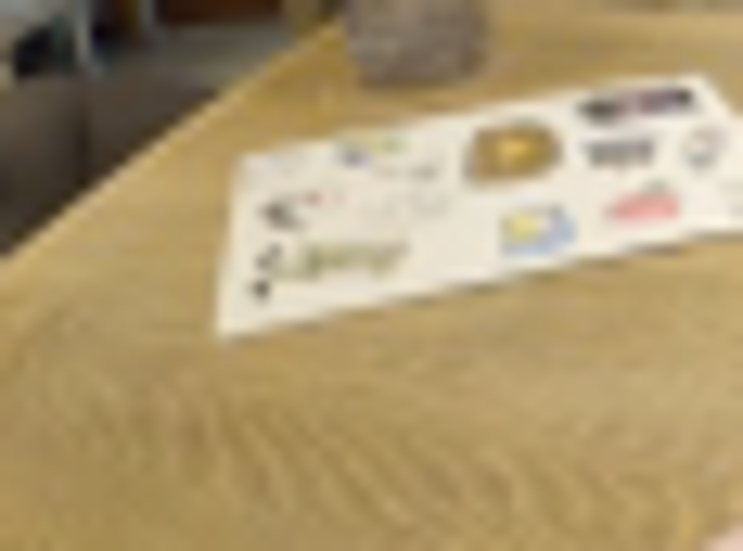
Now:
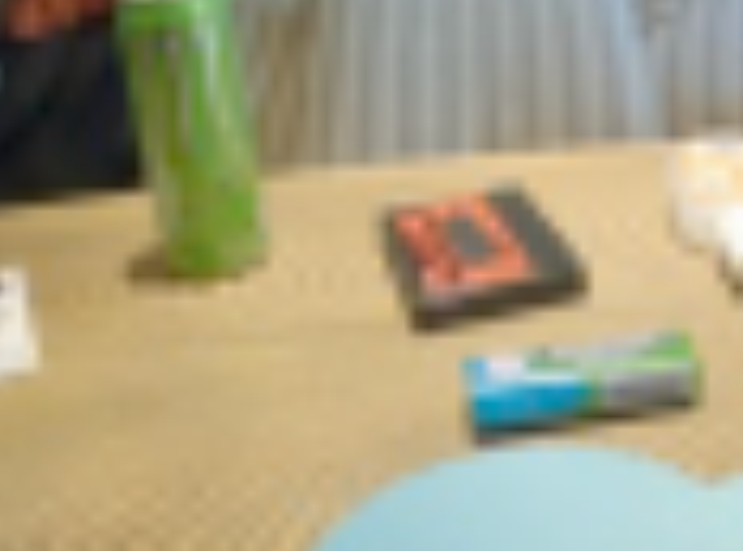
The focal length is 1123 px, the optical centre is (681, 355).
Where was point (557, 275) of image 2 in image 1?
out of view
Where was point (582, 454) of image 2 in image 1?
out of view
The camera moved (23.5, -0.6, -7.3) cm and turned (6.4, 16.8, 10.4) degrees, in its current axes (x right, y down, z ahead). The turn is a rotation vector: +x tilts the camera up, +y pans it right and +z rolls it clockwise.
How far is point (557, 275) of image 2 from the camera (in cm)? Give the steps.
In image 1: out of view, so can't triangulate
Depth by eye ≈ 49.6 cm
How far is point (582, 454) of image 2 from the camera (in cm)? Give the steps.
In image 1: out of view, so can't triangulate
Depth by eye ≈ 39.4 cm
